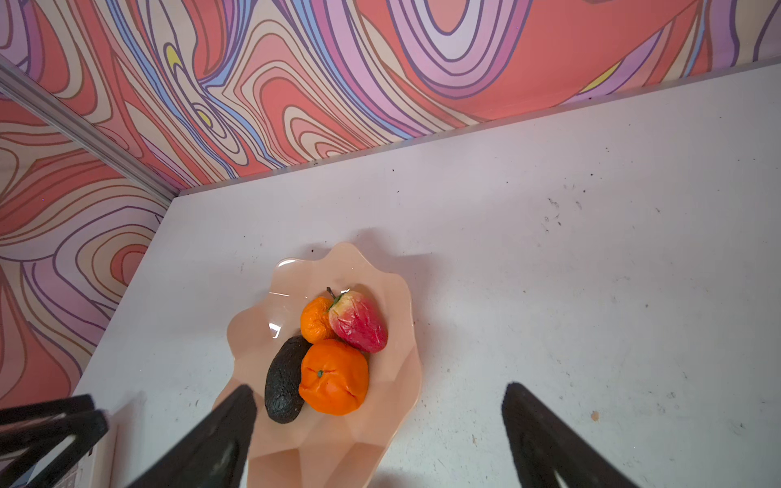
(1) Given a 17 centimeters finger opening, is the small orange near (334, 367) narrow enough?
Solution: Yes
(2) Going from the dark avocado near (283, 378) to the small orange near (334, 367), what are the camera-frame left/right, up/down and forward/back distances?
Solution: 6.2 centimeters to the right / 2.4 centimeters up / 2.8 centimeters back
